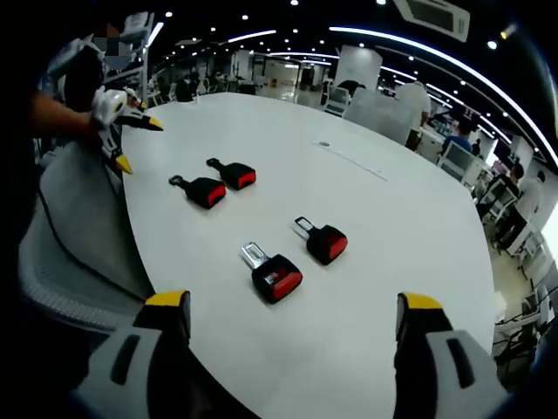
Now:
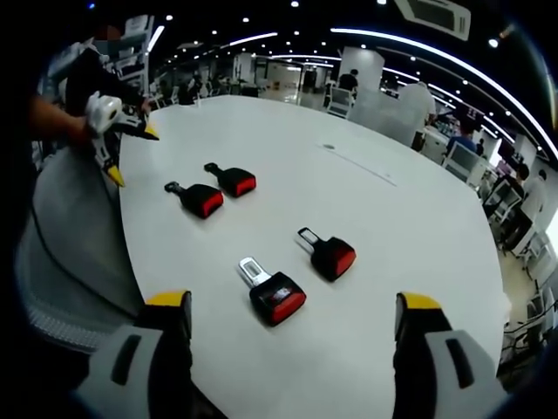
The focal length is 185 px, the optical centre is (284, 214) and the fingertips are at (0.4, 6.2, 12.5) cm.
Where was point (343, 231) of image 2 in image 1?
[337, 222]
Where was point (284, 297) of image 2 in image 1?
[283, 276]
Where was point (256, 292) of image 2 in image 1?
[257, 272]
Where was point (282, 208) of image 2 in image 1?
[280, 199]
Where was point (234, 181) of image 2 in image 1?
[236, 174]
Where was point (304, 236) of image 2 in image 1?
[301, 224]
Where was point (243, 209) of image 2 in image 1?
[245, 201]
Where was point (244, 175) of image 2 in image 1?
[245, 170]
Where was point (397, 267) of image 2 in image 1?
[387, 257]
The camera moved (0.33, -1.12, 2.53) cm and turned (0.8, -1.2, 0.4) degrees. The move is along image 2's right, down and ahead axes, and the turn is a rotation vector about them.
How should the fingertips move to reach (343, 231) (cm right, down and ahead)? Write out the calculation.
Match in image 1: (337, 222)
Lens distortion: small
With the camera's turn undone = (337, 222) rotated by (-0.8, 1.2, -0.4) degrees = (341, 224)
Disparity in y = 224 - 231 = -7 px, too small to triangulate
Estimated depth ≈ 29.2 cm
Right of the camera ≈ 9.7 cm
Down from the camera ≈ 2.9 cm
Offset = (right, down, depth) - fingertips = (9.7, 2.9, 29.2) - (0.4, 6.2, 12.5) = (9.3, -3.3, 16.7) cm
Between the fingers? no
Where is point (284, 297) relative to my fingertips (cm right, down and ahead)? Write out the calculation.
Match in image 1: (283, 276)
Lens distortion: too large to triangulate
Estimated depth ≈ 17.7 cm
Right of the camera ≈ 0.0 cm
Down from the camera ≈ 8.5 cm
Offset = (right, down, depth) - fingertips = (0.0, 8.5, 17.7) - (0.4, 6.2, 12.5) = (-0.4, 2.3, 5.2) cm
Between the fingers? no
